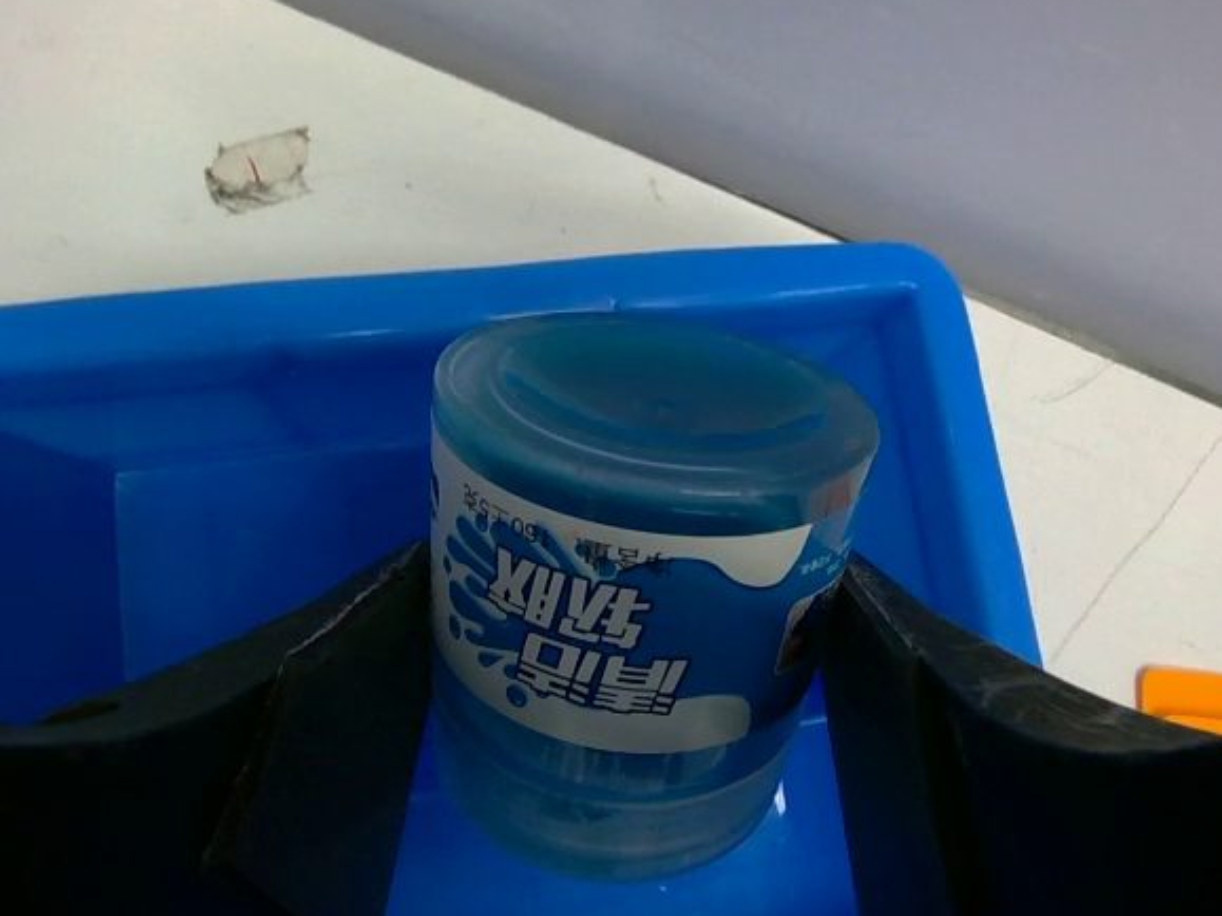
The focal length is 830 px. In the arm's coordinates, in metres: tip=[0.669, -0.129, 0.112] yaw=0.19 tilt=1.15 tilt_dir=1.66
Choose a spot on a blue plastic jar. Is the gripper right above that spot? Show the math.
Blue plastic jar: pixel (648, 478)
Where the gripper would land: (630, 563)
Offset right in the image ≈ -0.009 m (as if seen from straight overhead; perspective puts the point's pixel right of the landing spot)
Offset up in the image ≈ 0.001 m
Image right, in the arm's axes = (cos(yaw), sin(yaw)) = (cos(0.19), sin(0.19)) = (0.982, 0.189)
Image up, in the arm's axes = (-sin(yaw), cos(yaw)) = (-0.189, 0.982)
Move = offset right · image right + offset up · image up = -0.009 · (0.982, 0.189) + 0.001 · (-0.189, 0.982) = (-0.009, -0.001) m
Target = tip + move = (0.669, -0.129) + (-0.009, -0.001) = (0.660, -0.130) m
Length of the move = √((-0.009)² + (-0.001)²) = 0.009 m
Lined up (within 0.02 m)? 0.009 < 0.02, so yes
